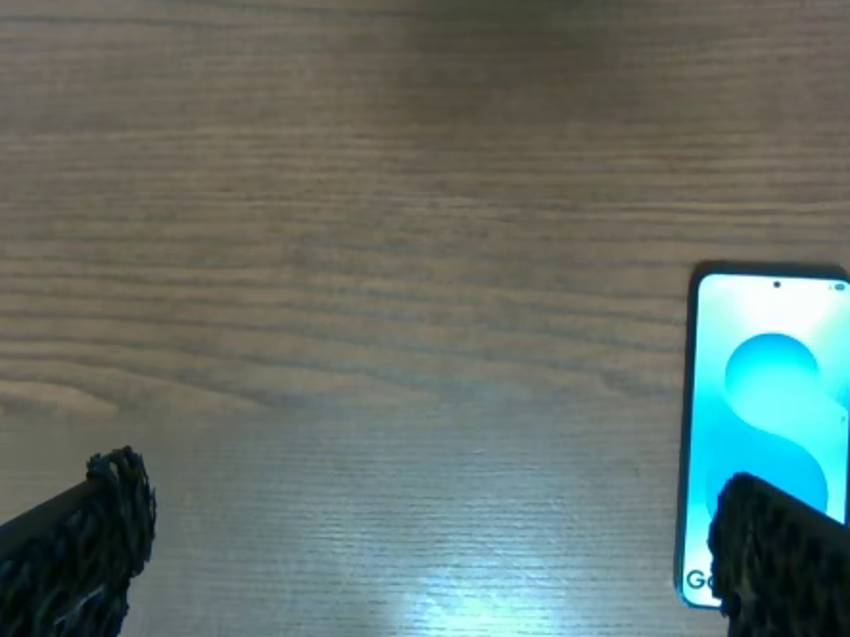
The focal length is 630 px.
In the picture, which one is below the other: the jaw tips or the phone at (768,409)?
The jaw tips
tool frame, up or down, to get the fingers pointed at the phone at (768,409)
Down
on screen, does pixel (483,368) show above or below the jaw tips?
Above
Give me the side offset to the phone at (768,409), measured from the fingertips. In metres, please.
0.158 m right
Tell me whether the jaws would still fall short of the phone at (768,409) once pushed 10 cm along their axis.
Yes
